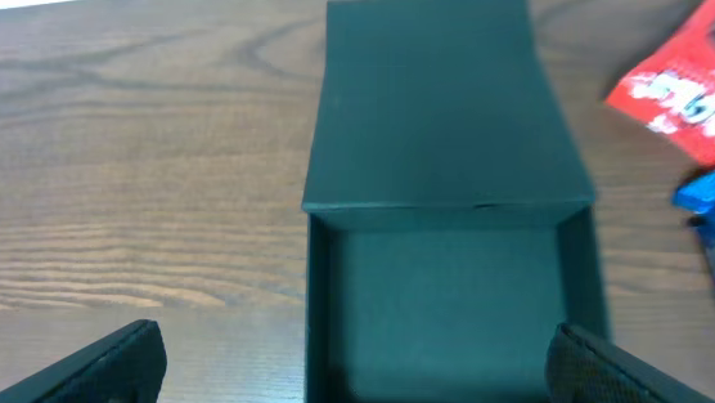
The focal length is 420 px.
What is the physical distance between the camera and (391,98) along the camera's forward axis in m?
0.368

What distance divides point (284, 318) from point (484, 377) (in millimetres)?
170

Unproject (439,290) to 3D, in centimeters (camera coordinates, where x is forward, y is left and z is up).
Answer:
(35.2, -6.8, -7.4)

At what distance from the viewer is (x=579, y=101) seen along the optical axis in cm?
37.8

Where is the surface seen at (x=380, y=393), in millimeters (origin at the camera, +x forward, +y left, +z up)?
(338, -18, -155)

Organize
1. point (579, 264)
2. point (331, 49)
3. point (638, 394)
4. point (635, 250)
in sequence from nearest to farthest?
1. point (638, 394)
2. point (579, 264)
3. point (635, 250)
4. point (331, 49)

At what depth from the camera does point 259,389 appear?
35.1cm

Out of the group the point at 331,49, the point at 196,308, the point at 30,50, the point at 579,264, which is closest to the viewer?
the point at 579,264

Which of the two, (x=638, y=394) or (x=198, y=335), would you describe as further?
(x=198, y=335)

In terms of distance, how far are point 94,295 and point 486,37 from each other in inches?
17.64

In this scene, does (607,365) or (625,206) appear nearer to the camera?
(607,365)

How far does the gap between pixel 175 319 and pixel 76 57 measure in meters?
0.322

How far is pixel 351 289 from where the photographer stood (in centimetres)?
36.1

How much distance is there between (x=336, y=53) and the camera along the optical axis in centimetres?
41.9

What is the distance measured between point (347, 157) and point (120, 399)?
256 mm

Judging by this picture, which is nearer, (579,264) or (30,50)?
(579,264)

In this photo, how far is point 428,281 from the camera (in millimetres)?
355

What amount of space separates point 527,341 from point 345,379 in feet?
0.493

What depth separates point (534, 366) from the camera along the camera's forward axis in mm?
330

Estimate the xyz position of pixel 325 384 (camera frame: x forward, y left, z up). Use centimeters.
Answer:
(33.5, 2.5, -14.6)

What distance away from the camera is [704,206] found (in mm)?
332

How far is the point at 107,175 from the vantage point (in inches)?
16.47

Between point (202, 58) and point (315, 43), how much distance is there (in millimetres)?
123
